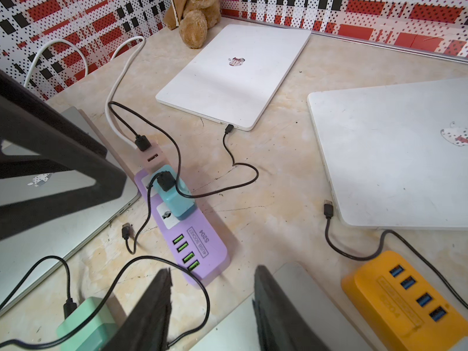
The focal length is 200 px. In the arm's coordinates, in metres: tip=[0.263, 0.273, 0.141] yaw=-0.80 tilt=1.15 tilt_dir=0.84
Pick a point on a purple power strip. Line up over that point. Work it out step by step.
Purple power strip: pixel (206, 246)
Where the gripper would land: (231, 313)
Offset right in the picture ≈ -0.020 m
Offset up in the picture ≈ 0.051 m
Picture right, in the arm's axes = (cos(yaw), sin(yaw)) = (cos(-0.80), sin(-0.80)) = (0.697, -0.717)
Picture up, in the arm's axes = (-sin(yaw), cos(yaw)) = (0.717, 0.697)
Move = offset right * picture right + offset up * picture up = -0.020 * (0.697, -0.717) + 0.051 * (0.717, 0.697) = (0.023, 0.050) m
Goal = tip + move = (0.263, 0.273) + (0.023, 0.050) = (0.286, 0.323) m
Distance to move = sqrt(0.023^2 + 0.050^2) = 0.055 m
Lined up to begin with (within 0.02 m)? 0.055 >= 0.02, so no
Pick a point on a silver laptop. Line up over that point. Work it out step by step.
Silver laptop: pixel (12, 261)
Where the gripper would land: (231, 313)
Offset right in the picture ≈ -0.282 m
Offset up in the picture ≈ 0.055 m
Picture right, in the arm's axes = (cos(yaw), sin(yaw)) = (cos(-0.80), sin(-0.80)) = (0.697, -0.717)
Picture up, in the arm's axes = (-sin(yaw), cos(yaw)) = (0.717, 0.697)
Move = offset right * picture right + offset up * picture up = -0.282 * (0.697, -0.717) + 0.055 * (0.717, 0.697) = (-0.157, 0.241) m
Goal = tip + move = (0.263, 0.273) + (-0.157, 0.241) = (0.106, 0.514) m
Distance to move = sqrt((-0.157)^2 + 0.241^2) = 0.288 m
Lined up to begin with (within 0.02 m)? 0.288 >= 0.02, so no
